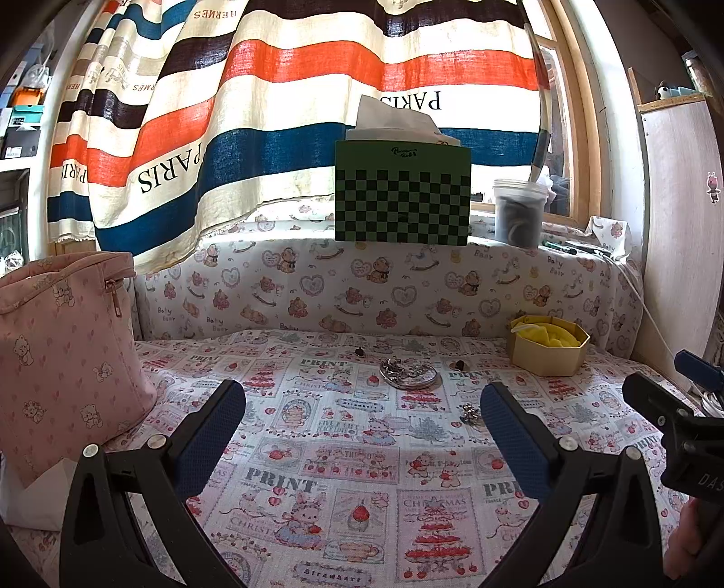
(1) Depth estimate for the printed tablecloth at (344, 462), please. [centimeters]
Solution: 18.6 centimeters
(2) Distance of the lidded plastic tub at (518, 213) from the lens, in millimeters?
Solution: 360 millimeters
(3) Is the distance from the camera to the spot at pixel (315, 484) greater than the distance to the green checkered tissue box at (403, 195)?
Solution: no
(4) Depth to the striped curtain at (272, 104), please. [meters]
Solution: 0.297 meters
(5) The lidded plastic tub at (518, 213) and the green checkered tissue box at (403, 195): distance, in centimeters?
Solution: 19.1 centimeters
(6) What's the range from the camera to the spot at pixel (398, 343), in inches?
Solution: 15.2 inches
